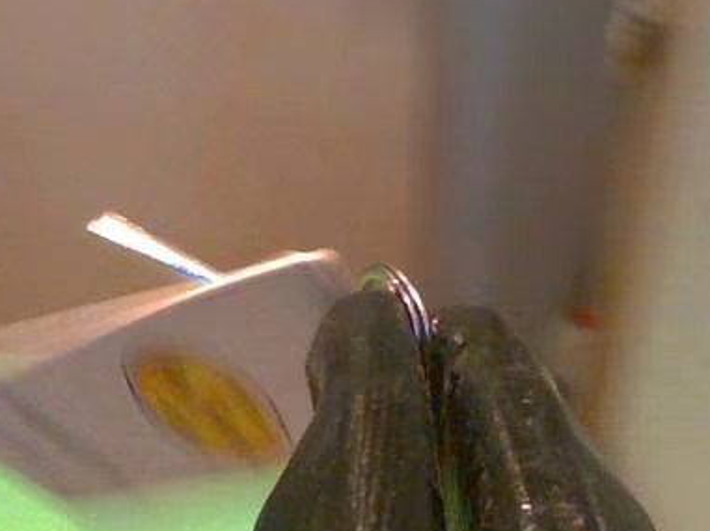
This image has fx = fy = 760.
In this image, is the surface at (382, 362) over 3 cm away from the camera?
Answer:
Yes.
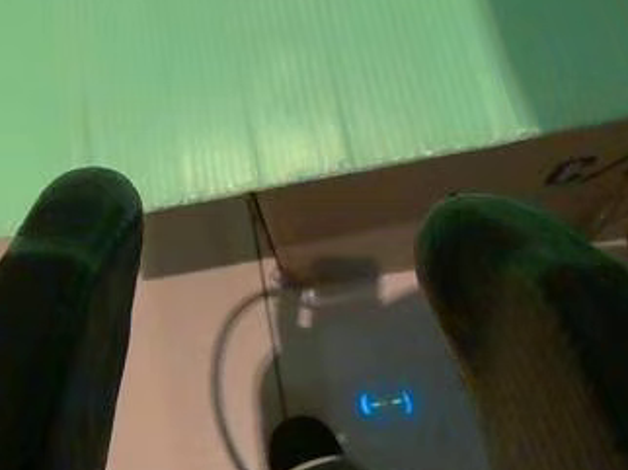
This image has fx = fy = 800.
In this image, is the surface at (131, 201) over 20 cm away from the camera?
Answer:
No.
